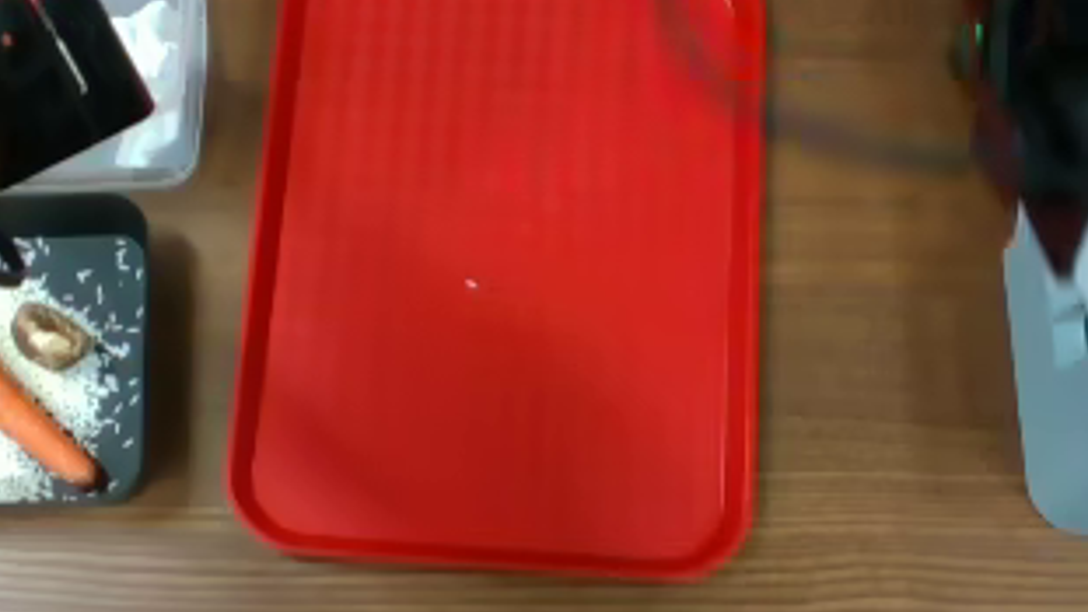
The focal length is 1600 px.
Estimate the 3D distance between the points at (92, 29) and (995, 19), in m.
0.34
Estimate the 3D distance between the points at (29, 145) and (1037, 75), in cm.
37.4
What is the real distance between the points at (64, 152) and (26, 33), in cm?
4.7
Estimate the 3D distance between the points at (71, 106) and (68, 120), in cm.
0.6
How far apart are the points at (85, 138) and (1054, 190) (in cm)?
35.9
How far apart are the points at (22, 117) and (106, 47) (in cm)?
4.4
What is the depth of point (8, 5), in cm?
61.0
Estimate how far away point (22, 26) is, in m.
0.61
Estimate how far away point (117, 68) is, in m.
0.64
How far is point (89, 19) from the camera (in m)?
0.63
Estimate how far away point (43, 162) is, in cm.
62.7
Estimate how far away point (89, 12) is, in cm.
63.8
